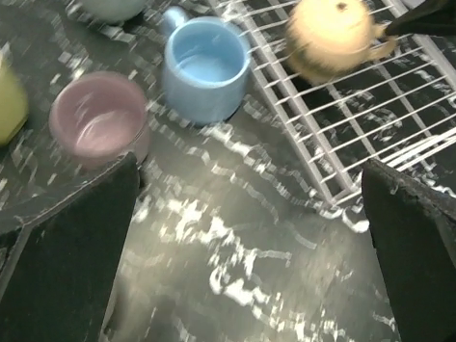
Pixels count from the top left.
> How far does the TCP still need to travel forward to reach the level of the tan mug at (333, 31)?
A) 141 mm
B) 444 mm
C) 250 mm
C)
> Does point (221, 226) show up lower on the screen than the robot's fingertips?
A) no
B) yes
B)
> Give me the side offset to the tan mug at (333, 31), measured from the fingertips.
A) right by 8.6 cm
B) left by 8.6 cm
A)
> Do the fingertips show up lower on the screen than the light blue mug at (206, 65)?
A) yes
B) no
A)
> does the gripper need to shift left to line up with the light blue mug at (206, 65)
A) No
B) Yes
B)
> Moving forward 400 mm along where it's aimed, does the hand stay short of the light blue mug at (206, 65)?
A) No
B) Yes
A)
